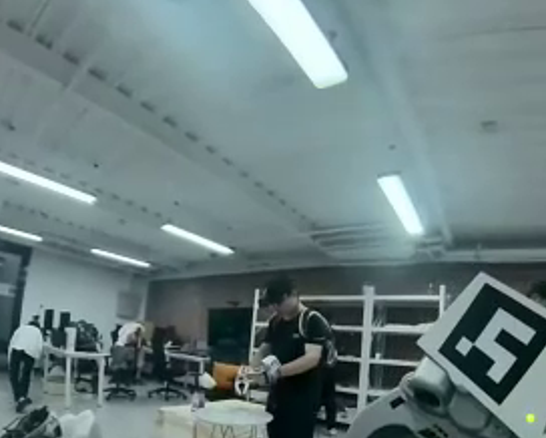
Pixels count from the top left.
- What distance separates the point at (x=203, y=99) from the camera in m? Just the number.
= 2.65
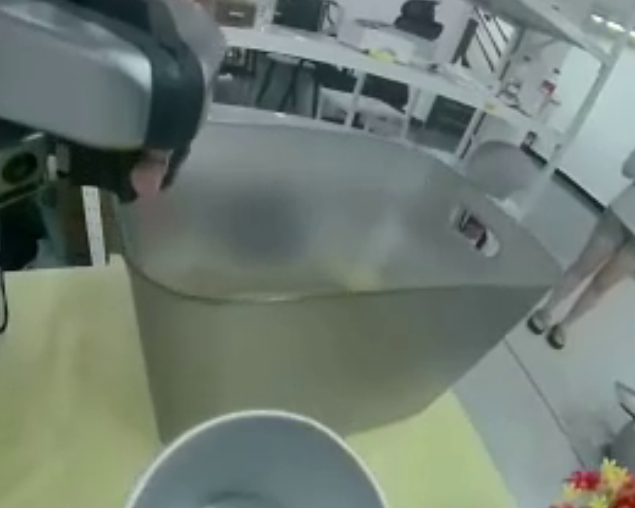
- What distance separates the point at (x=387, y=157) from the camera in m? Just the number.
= 0.47
